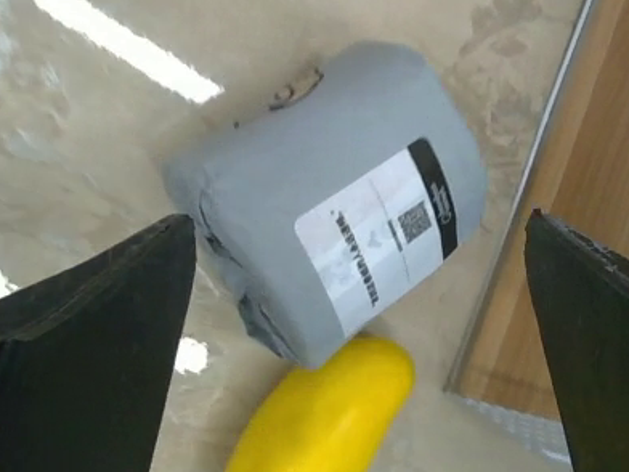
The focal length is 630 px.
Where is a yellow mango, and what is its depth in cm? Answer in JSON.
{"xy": [321, 445], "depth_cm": 30.4}
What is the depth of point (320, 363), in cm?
26.9
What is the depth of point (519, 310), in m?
0.406
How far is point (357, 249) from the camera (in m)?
0.252
